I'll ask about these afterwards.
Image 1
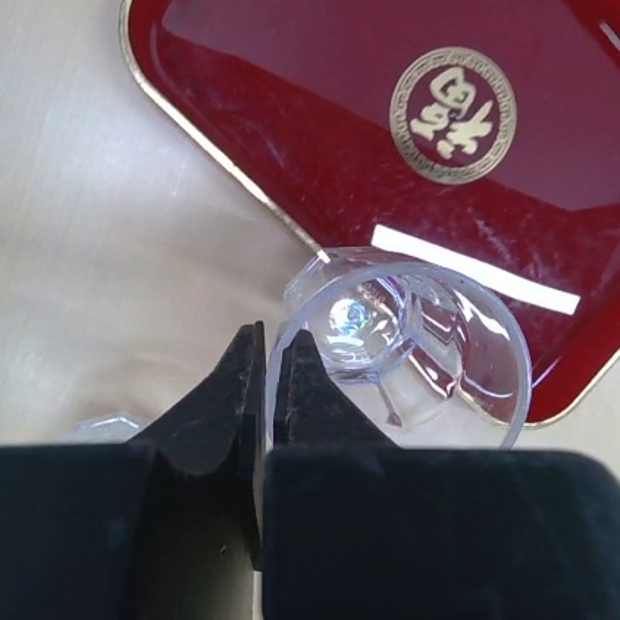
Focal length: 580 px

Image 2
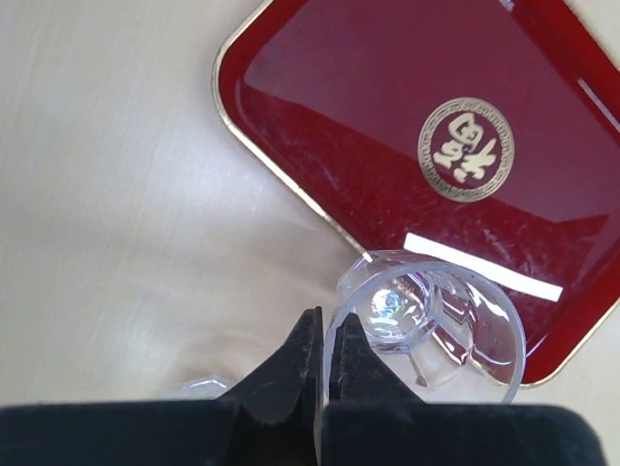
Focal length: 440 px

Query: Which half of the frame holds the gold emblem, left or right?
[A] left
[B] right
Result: [B] right
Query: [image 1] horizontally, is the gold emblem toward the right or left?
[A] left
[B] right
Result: [B] right
